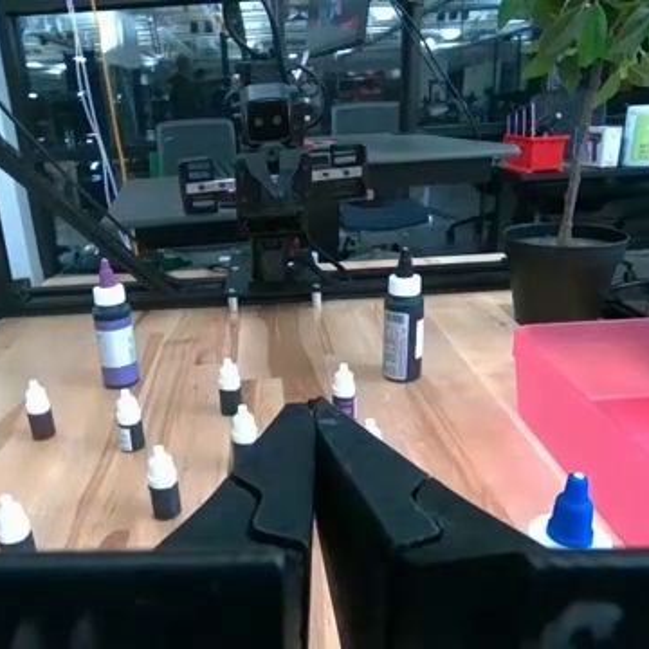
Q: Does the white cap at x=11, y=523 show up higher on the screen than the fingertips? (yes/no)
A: no
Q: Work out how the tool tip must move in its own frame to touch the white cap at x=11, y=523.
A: left by 149mm / down by 160mm / forward by 166mm
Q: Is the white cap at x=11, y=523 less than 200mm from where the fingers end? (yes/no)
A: no
